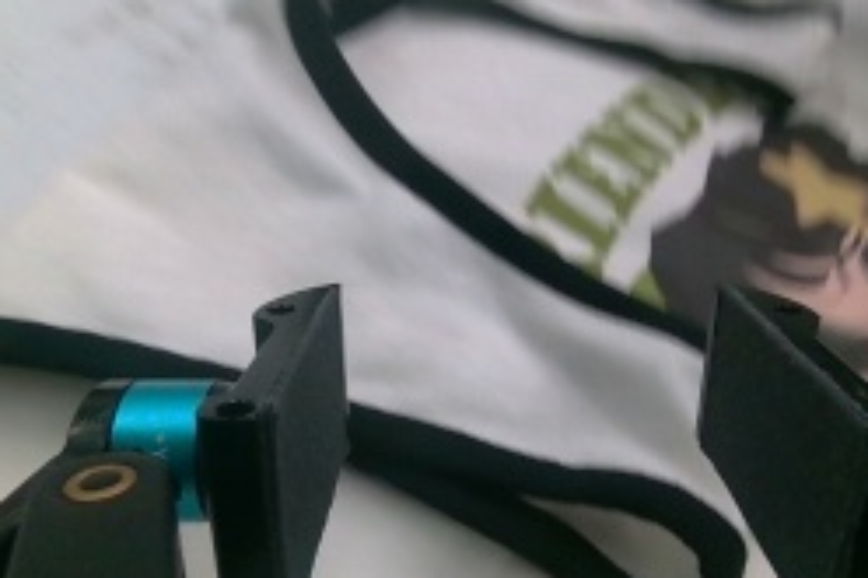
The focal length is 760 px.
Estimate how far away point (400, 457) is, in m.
0.14
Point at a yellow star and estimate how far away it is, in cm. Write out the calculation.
Location: (831, 197)
Edge pixels: (760, 162), (861, 219)
Apparent size = sqrt((861 - 760)^2 + (219 - 162)^2) = 116 px
Real size ≈ 3.5 cm
Depth = focal length * real size / apparent size = 760 * 3.5 / 116 = 22.9 cm
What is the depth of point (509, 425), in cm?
15.0
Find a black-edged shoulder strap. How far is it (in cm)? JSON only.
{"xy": [470, 478], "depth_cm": 13.9}
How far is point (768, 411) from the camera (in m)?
0.09
